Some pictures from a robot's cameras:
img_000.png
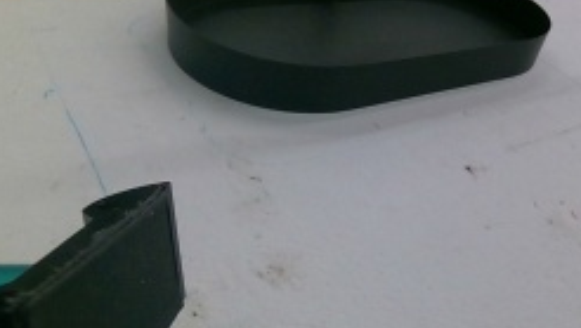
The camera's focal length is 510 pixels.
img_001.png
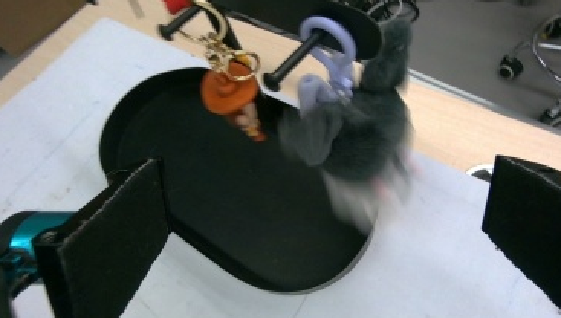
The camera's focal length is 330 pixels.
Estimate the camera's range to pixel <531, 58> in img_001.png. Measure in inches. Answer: 40.8
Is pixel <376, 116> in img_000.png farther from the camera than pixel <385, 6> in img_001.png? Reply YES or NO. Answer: NO.
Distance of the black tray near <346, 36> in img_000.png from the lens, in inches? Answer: 15.2
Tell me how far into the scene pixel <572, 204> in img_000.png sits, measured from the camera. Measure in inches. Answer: 10.4
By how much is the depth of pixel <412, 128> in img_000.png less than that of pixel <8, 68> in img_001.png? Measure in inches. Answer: 48.4
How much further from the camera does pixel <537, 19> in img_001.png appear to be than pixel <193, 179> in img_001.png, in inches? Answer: 30.2
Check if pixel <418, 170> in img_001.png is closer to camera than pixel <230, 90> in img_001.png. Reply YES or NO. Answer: NO.
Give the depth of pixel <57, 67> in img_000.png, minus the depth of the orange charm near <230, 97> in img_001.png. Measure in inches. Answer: 3.6
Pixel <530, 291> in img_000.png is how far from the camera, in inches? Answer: 8.3
